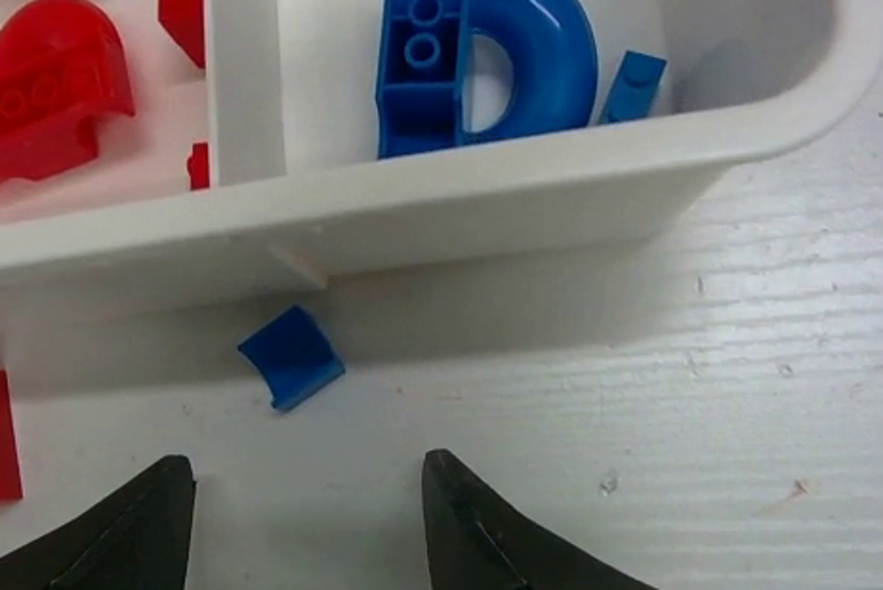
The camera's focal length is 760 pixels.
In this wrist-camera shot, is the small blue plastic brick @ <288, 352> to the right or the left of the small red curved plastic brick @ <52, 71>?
right
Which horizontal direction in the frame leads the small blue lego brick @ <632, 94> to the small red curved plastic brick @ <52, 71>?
left
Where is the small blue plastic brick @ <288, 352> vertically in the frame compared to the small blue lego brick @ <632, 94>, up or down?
down
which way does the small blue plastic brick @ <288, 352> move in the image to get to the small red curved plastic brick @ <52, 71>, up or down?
up
